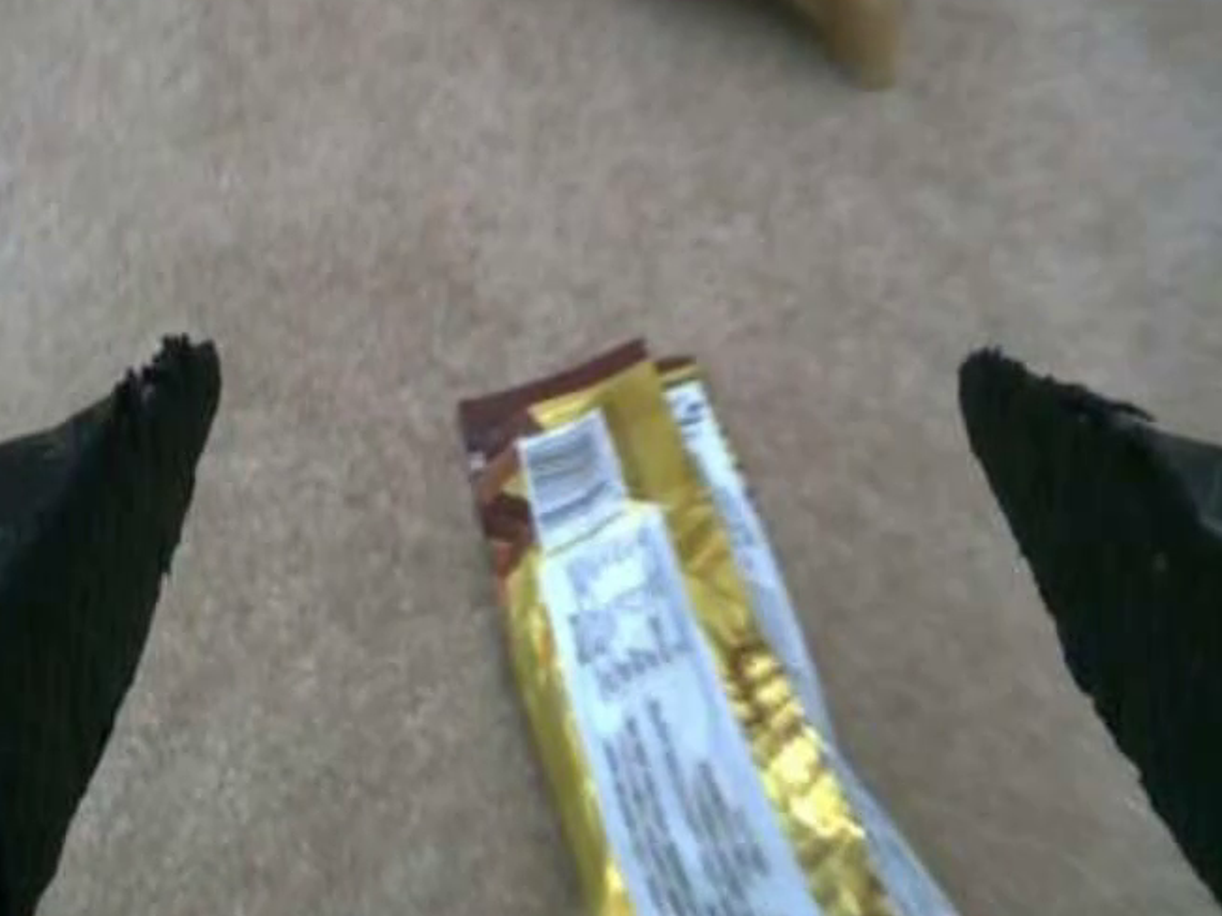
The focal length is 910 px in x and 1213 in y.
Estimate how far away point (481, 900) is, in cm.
21.4
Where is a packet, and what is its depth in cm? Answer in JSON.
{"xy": [714, 830], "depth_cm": 19.6}
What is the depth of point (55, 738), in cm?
8.2
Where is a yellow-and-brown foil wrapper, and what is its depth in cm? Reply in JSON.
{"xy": [620, 383], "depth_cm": 28.0}
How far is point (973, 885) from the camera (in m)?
0.214
